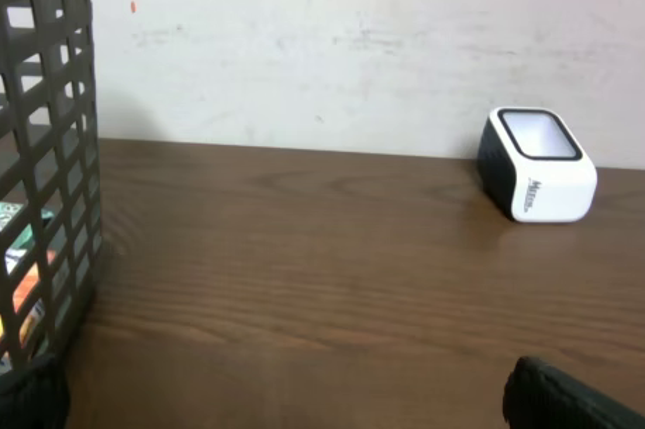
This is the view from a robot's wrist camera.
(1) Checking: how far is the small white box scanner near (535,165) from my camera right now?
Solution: About 0.450 m
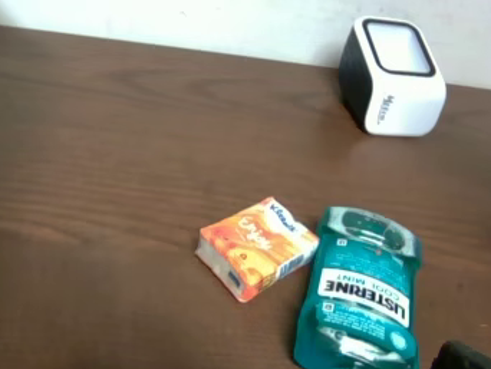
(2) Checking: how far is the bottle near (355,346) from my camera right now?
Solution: About 0.256 m
